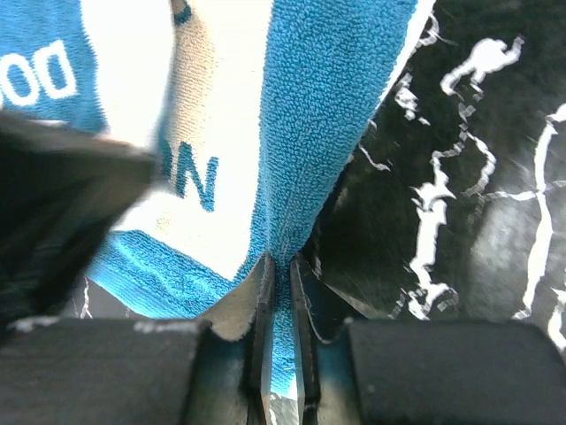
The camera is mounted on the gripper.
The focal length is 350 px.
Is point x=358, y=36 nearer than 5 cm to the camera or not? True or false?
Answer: false
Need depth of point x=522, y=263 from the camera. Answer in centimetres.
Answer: about 11.8 cm
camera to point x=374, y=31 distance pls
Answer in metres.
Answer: about 0.117 m
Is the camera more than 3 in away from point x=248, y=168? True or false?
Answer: true
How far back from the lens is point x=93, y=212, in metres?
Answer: about 0.120 m
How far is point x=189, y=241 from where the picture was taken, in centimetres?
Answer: about 16.7 cm
